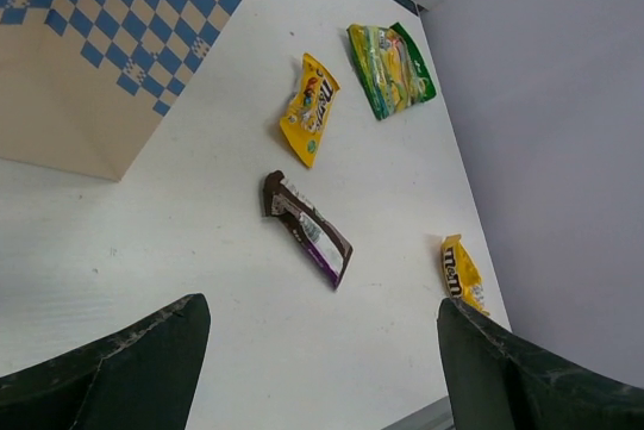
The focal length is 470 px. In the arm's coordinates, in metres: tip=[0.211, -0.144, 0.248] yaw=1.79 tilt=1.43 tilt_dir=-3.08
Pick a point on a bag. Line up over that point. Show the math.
Bag: at (86, 51)
Spot straight below the gripper: (60, 394)
Offset right in the image ≈ -0.065 m, ignoring height (the point only appears right of the landing spot because of the viewpoint)
Offset up in the image ≈ 0.165 m
Image right, in the arm's axes = (cos(yaw), sin(yaw)) = (cos(1.79), sin(1.79)) = (-0.217, 0.976)
Image up, in the arm's axes = (-sin(yaw), cos(yaw)) = (-0.976, -0.217)
Move = offset right × image right + offset up × image up = -0.065 × (-0.217, 0.976) + 0.165 × (-0.976, -0.217) = (-0.147, -0.099) m
New position = tip + move = (0.211, -0.144) + (-0.147, -0.099) = (0.064, -0.243) m
Length of the move = √((-0.147)² + (-0.099)²) = 0.177 m
Lined up before the move (within 0.02 m)? 0.177 ≥ 0.02, so no
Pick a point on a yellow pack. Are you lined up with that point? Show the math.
Yellow pack: at (302, 124)
Spot straight below the gripper: (60, 394)
Offset right in the image ≈ 0.160 m
Offset up in the image ≈ 0.305 m
Image right, in the arm's axes = (cos(yaw), sin(yaw)) = (cos(1.79), sin(1.79)) = (-0.217, 0.976)
Image up, in the arm's axes = (-sin(yaw), cos(yaw)) = (-0.976, -0.217)
Move = offset right × image right + offset up × image up = 0.160 × (-0.217, 0.976) + 0.305 × (-0.976, -0.217) = (-0.332, 0.090) m
New position = tip + move = (0.211, -0.144) + (-0.332, 0.090) = (-0.121, -0.054) m
Length of the move = √((-0.332)² + 0.090²) = 0.344 m
Lined up (within 0.02 m)? 0.344 ≥ 0.02, so no
